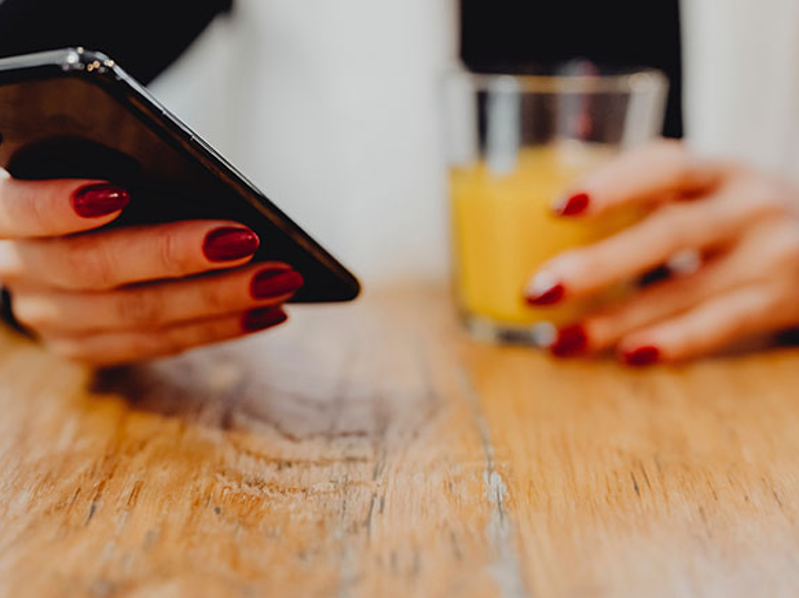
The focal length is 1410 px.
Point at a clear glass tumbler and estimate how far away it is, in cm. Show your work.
Location: (528, 179)
Edge pixels: (476, 336), (578, 63)
Size in pixels = √((578 − 476)² + (336 − 63)²) = 291 px
Real size ≈ 10.4 cm
Distance from the camera = focal length × real size ÷ size in pixels = 1410 × 10.4 ÷ 291 = 50.4 cm
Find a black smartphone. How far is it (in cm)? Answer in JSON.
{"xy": [116, 147], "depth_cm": 37.4}
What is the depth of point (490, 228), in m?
0.502
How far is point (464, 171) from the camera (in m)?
0.519
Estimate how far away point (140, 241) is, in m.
0.414
